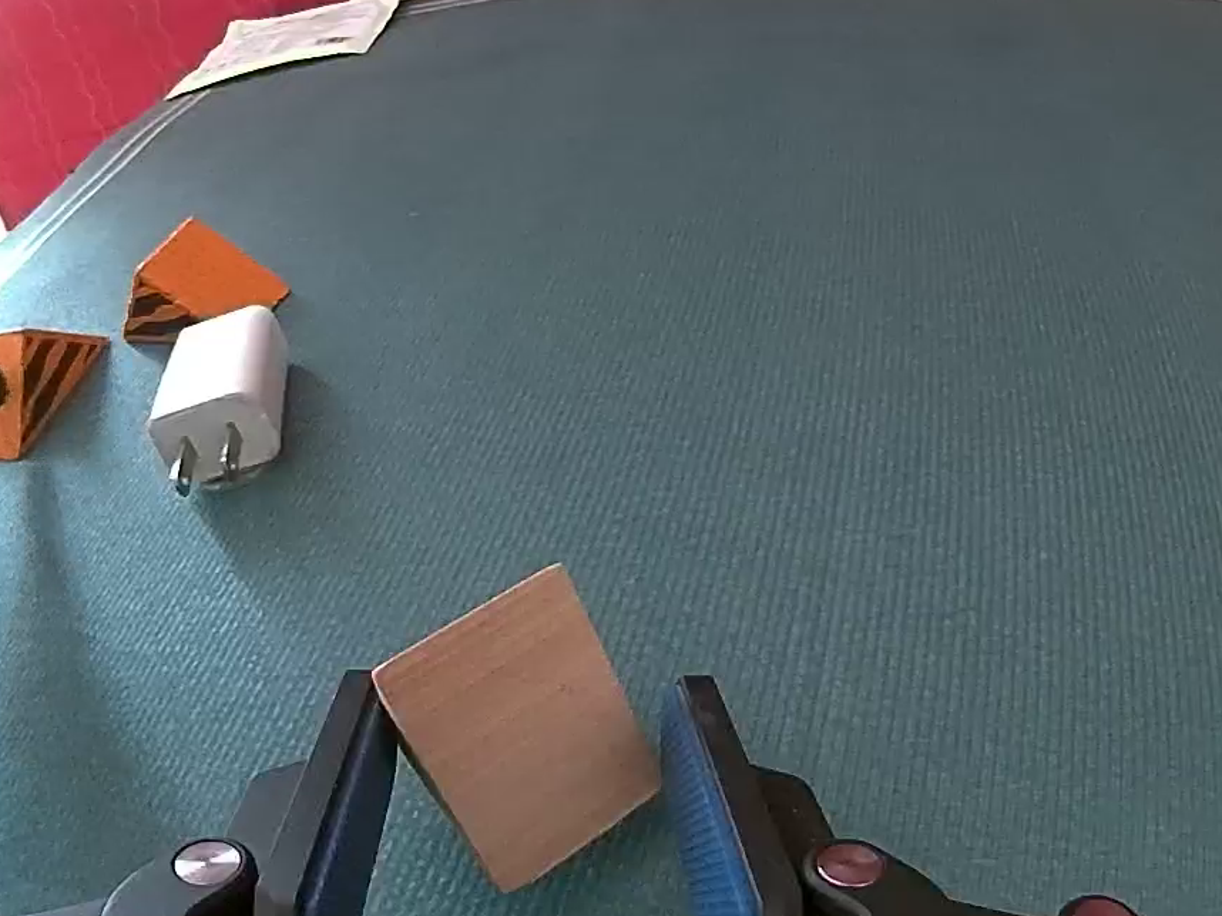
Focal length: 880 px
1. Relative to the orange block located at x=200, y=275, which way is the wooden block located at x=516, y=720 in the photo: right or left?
right
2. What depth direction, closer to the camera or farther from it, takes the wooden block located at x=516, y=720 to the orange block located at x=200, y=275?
farther
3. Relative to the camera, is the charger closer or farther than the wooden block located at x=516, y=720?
farther
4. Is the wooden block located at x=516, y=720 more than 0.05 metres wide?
no
